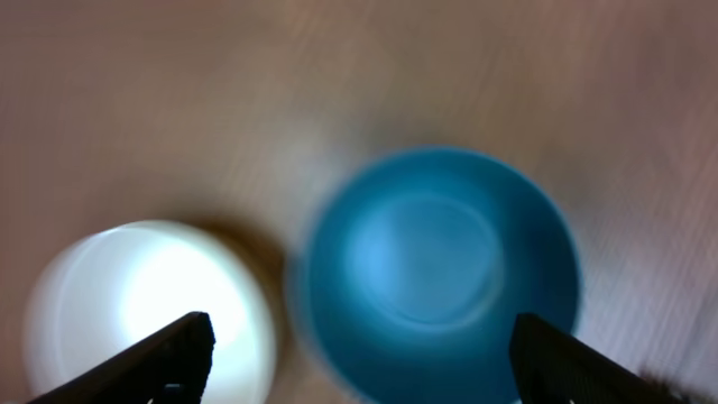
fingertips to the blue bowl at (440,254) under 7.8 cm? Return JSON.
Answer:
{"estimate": false}
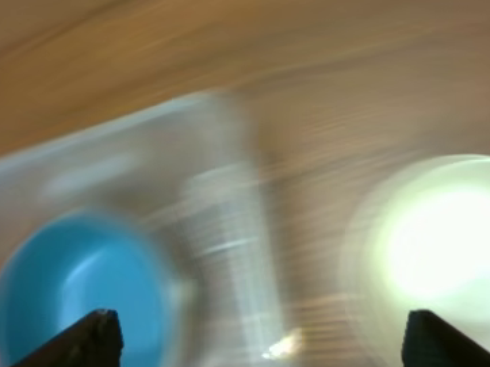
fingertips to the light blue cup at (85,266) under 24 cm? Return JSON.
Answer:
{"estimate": false}
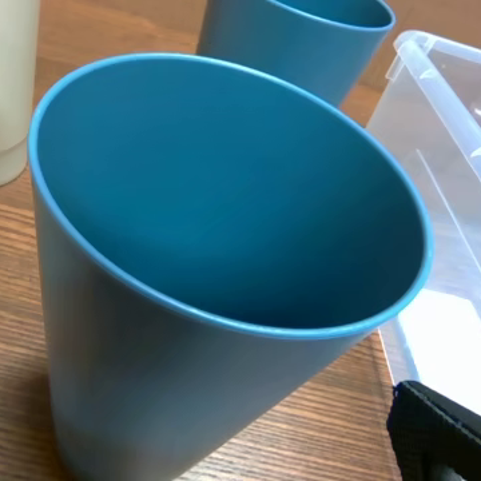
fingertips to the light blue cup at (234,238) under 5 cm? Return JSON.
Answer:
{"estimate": false}
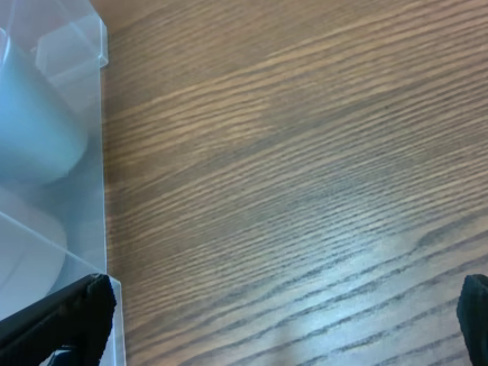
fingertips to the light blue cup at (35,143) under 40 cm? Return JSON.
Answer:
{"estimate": true}
